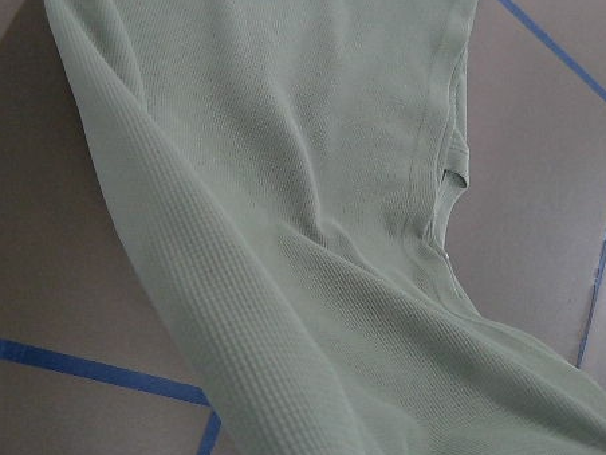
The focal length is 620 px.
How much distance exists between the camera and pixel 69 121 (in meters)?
0.351

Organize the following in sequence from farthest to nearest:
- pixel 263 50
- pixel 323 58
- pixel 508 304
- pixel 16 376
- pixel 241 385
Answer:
pixel 508 304, pixel 323 58, pixel 263 50, pixel 16 376, pixel 241 385

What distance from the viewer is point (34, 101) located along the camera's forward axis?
340mm

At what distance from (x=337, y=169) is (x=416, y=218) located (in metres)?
0.083

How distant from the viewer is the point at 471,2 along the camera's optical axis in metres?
0.517

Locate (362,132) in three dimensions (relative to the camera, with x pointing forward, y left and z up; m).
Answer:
(0.465, -0.045, 0.072)

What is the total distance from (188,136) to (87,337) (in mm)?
133

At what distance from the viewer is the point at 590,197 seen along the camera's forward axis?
2.122 ft

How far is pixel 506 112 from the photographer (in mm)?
561

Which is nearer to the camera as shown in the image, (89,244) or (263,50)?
(89,244)

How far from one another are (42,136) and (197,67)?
10.2cm

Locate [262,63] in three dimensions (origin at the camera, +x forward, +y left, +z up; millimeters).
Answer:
(414, 27, 109)

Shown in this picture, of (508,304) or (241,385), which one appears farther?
(508,304)

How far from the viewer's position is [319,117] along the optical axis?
0.442m

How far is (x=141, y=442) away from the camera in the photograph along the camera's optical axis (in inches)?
15.17

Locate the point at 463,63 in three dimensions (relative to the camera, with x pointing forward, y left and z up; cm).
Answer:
(51.8, -13.5, 13.8)

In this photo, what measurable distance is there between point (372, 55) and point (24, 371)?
0.314m

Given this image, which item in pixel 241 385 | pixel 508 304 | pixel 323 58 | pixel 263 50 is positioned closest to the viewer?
pixel 241 385

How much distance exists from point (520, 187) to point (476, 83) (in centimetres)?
11.2

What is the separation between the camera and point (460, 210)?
53.1 centimetres

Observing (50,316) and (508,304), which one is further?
(508,304)

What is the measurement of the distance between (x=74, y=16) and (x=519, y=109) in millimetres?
398

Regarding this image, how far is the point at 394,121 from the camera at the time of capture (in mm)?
478
